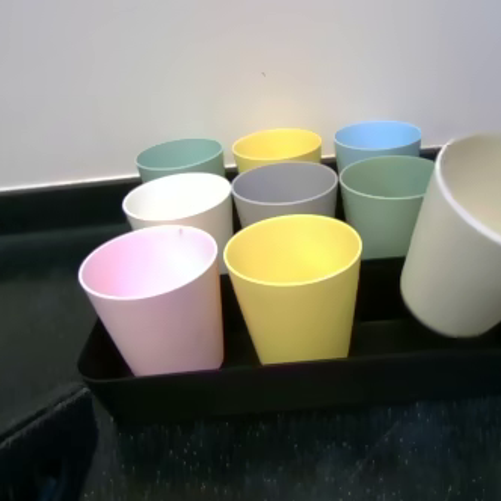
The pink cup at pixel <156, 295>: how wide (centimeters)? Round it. Around 7 centimeters.
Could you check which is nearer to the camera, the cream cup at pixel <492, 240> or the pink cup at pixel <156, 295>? The cream cup.
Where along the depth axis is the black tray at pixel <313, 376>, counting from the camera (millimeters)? Around 264 millimeters.
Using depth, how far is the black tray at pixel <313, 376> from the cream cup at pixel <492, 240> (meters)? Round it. Around 0.12 meters.
